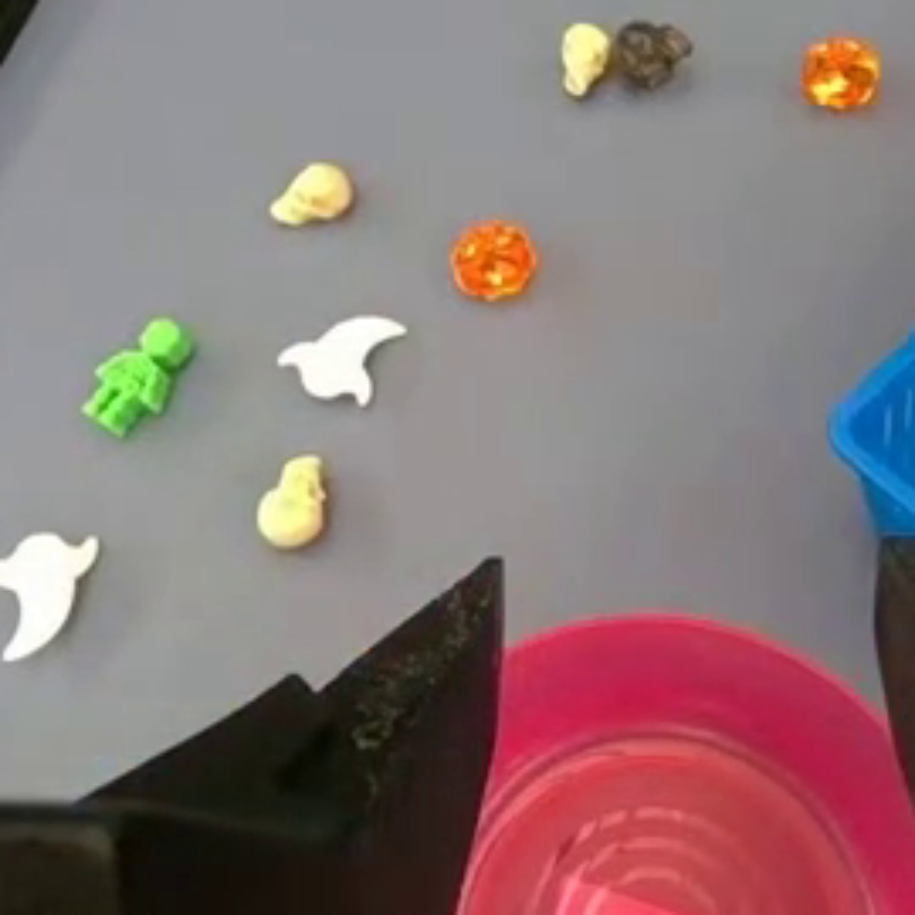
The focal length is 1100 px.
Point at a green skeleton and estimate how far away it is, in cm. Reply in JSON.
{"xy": [130, 394], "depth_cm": 30.1}
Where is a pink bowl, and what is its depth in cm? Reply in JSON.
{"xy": [703, 865], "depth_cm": 23.6}
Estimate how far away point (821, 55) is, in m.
0.336
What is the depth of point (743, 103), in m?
0.341
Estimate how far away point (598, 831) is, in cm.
24.1
